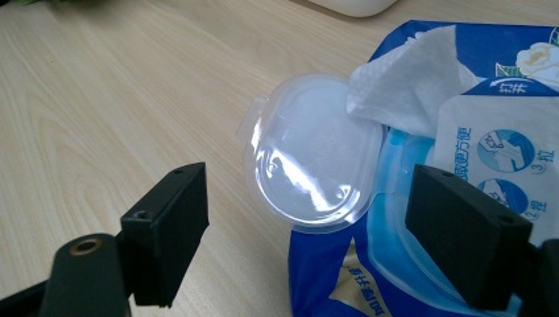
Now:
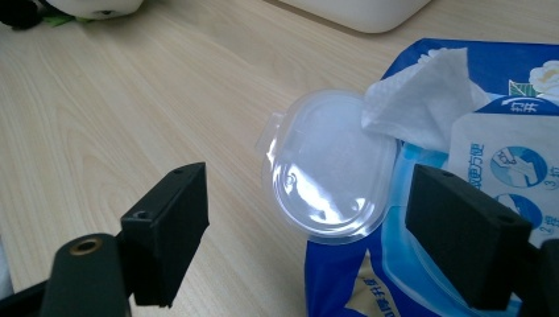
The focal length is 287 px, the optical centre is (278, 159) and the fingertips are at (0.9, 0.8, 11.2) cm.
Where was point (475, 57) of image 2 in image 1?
[461, 39]
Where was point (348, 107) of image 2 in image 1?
[333, 92]
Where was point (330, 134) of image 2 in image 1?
[314, 119]
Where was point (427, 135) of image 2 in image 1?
[414, 120]
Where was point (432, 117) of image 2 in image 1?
[419, 101]
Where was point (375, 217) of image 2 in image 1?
[360, 205]
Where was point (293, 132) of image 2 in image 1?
[276, 118]
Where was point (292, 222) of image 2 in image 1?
[275, 212]
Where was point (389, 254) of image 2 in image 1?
[375, 242]
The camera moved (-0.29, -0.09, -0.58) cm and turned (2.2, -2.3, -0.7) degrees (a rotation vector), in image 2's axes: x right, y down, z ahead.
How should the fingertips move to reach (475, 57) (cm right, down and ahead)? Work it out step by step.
Match in image 1: (461, 39)
Lens distortion: small
Corrected for the turn = (461, 39) rotated by (-2.2, 2.3, 0.7) degrees = (476, 51)
Shift in y = 51 − 57 = -6 px, too small to triangulate
Depth ≈ 15.1 cm
Right of the camera = (x − centre x) × depth ÷ focal length = (475 − 278) × 15.1 ÷ 287 = 10.4 cm
Down from the camera = (y − centre y) × depth ÷ focal length = (57 − 159) × 15.1 ÷ 287 = -5.4 cm
From the fingertips = (right, down, depth) − fingertips = (10.4, -5.4, 15.1) − (0.9, 0.8, 11.2) = (9.5, -6.2, 3.9) cm
Would the fingertips close on that exact spot? no
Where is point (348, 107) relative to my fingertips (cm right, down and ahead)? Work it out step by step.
Match in image 1: (333, 92)
Lens distortion: small
Corrected for the turn = (333, 92) rotated by (-2.2, 2.3, 0.7) degrees = (345, 104)
Shift in x = 345 − 348 = -3 px, too small to triangulate
Depth ≈ 15.8 cm
Right of the camera = (x − centre x) × depth ÷ focal length = (348 − 278) × 15.8 ÷ 287 = 3.9 cm
Down from the camera = (y − centre y) × depth ÷ focal length = (107 − 159) × 15.8 ÷ 287 = -2.9 cm
From the fingertips = (right, down, depth) − fingertips = (3.9, -2.9, 15.8) − (0.9, 0.8, 11.2) = (3.0, -3.7, 4.6) cm
Would the fingertips close on that exact spot? no
